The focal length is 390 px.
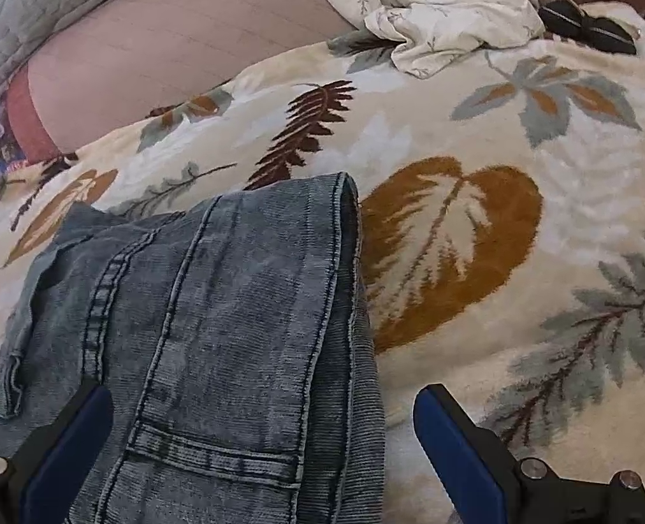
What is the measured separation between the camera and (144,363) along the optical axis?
0.483 ft

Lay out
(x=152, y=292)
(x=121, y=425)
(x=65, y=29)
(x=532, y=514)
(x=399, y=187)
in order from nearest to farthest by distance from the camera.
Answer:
1. (x=532, y=514)
2. (x=121, y=425)
3. (x=152, y=292)
4. (x=399, y=187)
5. (x=65, y=29)

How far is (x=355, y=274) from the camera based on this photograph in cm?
17.7

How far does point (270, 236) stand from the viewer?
180 mm

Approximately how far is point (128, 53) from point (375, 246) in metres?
0.407

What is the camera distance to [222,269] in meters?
0.172

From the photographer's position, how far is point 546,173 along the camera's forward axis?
0.709 ft

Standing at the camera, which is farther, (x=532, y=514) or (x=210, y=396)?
(x=210, y=396)

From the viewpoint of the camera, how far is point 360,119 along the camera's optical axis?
1.001ft

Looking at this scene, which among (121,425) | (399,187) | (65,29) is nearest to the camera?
(121,425)

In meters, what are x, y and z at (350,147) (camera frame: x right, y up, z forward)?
(0.023, 0.085, 0.285)

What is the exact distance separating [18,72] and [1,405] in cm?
52.8

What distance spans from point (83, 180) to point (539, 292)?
0.474 meters

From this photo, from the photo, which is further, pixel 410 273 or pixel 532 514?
pixel 410 273

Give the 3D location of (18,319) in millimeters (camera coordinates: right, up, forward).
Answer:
(-172, -33, 173)

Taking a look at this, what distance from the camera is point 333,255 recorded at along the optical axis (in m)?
0.175

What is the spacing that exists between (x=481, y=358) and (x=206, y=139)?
0.315m

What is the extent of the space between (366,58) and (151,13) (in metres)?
0.268

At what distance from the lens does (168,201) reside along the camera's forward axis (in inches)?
12.16

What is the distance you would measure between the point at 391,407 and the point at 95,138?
0.506 metres

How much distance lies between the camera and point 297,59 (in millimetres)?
401

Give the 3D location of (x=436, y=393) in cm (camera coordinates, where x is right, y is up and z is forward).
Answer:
(3.3, -3.6, 10.3)

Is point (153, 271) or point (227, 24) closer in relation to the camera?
point (153, 271)
